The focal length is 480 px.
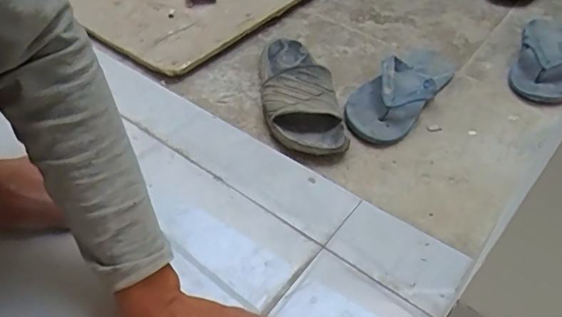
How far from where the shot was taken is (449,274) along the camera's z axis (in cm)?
50.1

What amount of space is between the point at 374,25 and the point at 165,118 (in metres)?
0.49

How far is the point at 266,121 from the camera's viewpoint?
0.69 metres

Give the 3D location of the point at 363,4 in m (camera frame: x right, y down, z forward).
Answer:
(0.171, -0.320, 1.001)

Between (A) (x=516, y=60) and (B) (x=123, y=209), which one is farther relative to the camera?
(A) (x=516, y=60)

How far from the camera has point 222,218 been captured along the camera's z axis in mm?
541

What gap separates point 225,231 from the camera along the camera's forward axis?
526mm

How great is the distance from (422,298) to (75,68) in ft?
1.25

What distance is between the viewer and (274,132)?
2.213ft

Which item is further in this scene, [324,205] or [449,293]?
[324,205]

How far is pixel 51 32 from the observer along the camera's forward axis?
34.1 centimetres

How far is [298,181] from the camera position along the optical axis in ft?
1.90

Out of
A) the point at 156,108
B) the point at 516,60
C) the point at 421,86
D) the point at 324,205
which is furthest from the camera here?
the point at 516,60

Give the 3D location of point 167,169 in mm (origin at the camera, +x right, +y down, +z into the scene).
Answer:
(-139, 14, 588)

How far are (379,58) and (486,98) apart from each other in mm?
188

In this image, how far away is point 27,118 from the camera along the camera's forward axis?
0.36 meters

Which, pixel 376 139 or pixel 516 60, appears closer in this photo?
pixel 376 139

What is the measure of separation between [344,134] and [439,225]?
18.5cm

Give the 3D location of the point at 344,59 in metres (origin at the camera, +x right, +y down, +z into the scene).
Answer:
(0.113, -0.176, 0.855)

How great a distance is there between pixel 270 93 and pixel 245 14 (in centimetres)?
25.7

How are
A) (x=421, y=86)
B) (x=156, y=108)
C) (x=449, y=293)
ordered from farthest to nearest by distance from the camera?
(x=421, y=86), (x=156, y=108), (x=449, y=293)

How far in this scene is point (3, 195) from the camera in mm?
494

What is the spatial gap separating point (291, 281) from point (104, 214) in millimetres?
201
